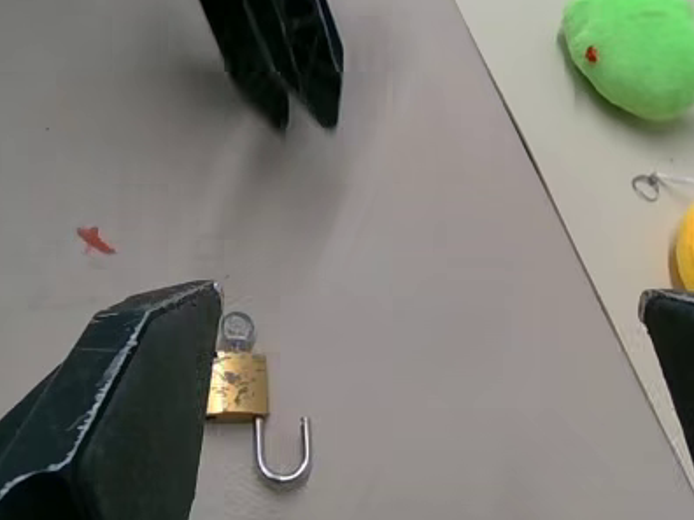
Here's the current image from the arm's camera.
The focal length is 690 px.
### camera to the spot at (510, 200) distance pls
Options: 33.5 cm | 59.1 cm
33.5 cm

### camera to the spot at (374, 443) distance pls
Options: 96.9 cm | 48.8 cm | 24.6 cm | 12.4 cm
24.6 cm

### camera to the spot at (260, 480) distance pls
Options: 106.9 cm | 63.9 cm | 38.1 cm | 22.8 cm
22.8 cm

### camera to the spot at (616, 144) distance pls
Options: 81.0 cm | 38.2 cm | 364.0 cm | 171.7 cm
38.2 cm

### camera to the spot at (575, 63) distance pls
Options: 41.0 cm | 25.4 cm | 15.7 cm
41.0 cm

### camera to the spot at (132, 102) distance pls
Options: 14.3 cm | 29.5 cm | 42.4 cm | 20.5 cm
29.5 cm

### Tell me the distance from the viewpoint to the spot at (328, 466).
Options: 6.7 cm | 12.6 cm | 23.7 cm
23.7 cm

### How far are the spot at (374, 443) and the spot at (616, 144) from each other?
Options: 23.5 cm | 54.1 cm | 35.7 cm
23.5 cm

